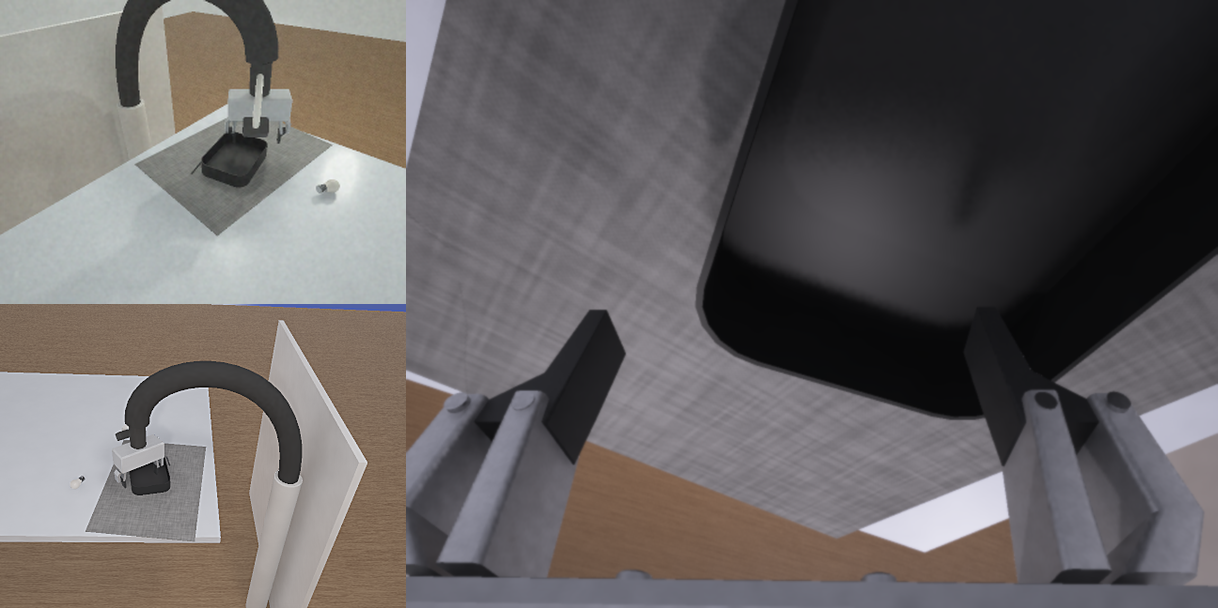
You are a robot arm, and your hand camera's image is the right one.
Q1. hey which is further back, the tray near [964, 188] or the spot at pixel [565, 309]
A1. The spot at pixel [565, 309].

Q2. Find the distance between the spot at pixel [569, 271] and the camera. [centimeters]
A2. 17.0 centimeters.

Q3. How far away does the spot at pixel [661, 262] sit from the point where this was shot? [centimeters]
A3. 16.5 centimeters.

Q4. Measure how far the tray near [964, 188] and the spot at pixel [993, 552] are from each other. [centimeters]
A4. 265.3 centimeters.

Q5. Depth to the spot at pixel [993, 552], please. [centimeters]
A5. 227.6 centimeters.

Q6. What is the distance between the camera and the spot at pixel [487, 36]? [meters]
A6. 0.117 meters.

